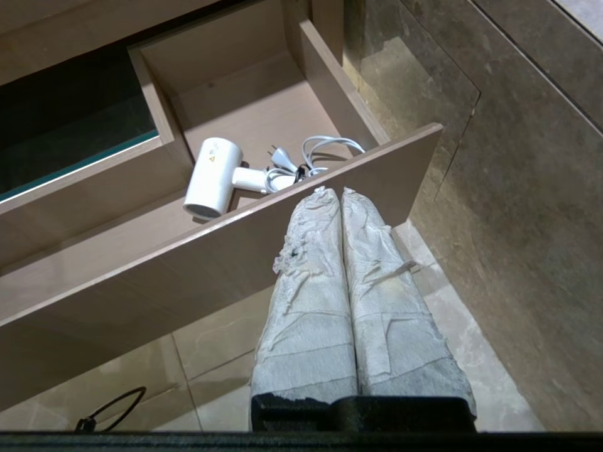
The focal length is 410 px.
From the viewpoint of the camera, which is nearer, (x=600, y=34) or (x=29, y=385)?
(x=600, y=34)

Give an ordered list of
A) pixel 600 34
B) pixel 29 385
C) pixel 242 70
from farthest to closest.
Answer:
pixel 242 70 → pixel 29 385 → pixel 600 34

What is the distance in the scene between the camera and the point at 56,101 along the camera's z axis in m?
0.80

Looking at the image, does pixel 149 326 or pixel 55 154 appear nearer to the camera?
pixel 149 326

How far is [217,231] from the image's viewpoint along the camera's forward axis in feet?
1.34

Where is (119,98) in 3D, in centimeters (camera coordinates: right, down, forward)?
(-35.6, -25.0, 79.5)

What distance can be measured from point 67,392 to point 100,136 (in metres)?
0.49

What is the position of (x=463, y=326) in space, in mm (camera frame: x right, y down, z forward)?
(309, 192, 773)

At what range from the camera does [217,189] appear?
1.916 ft

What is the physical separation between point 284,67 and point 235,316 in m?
0.48

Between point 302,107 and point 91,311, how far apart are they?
453mm

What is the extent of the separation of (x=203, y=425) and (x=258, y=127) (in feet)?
1.78

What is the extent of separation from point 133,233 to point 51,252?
0.13 m

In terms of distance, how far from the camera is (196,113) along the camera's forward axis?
0.71 meters

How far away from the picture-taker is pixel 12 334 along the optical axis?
40.8 cm

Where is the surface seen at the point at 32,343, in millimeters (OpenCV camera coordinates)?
(-293, 128, 440)

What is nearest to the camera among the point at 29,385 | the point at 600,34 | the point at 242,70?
the point at 600,34

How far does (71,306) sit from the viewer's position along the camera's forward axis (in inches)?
16.13

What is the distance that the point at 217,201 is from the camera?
1.910ft

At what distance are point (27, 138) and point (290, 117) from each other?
0.51 metres

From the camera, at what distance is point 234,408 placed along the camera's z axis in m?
0.74

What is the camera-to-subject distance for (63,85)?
32.20 inches

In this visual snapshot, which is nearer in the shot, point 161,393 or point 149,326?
point 149,326
